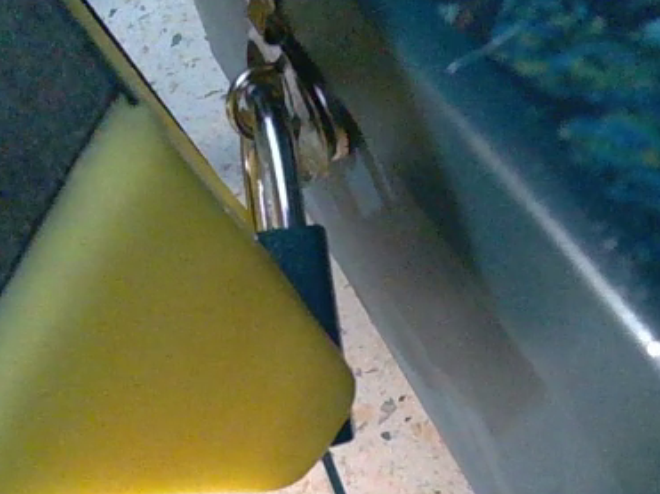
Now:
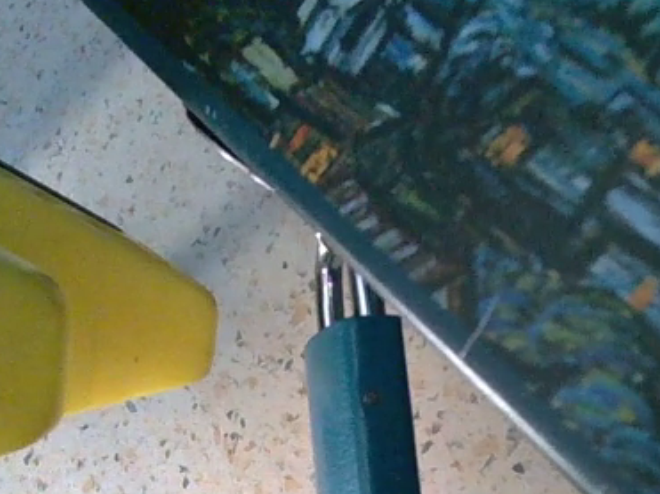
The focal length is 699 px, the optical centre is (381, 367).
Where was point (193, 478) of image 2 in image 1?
hidden
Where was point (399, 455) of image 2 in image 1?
moved
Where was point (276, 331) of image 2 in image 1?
hidden
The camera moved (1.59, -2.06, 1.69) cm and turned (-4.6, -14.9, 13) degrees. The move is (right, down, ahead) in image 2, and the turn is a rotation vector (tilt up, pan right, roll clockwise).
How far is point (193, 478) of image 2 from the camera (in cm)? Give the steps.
In image 1: hidden, so can't triangulate
Depth by eye ≈ 17.0 cm
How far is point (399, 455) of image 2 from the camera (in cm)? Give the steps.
In image 1: it moved, so can't triangulate
Depth by eye ≈ 8.1 cm
